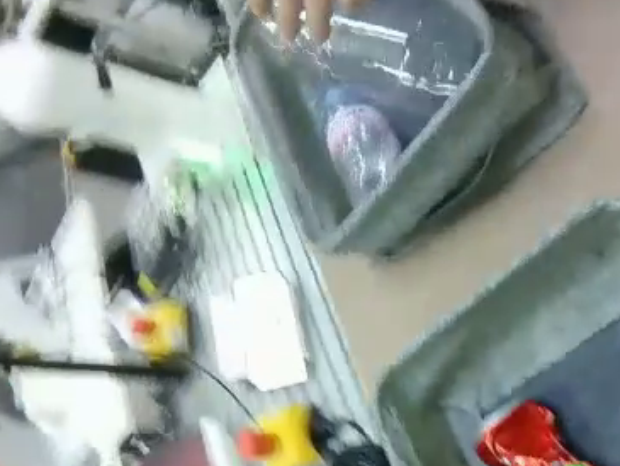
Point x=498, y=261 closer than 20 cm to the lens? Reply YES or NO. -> NO
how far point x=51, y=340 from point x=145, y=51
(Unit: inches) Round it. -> Straight line: 64 in.
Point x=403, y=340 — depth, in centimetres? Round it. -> Depth: 50 cm.
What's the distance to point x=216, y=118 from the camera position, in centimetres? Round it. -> It's 96 cm away.
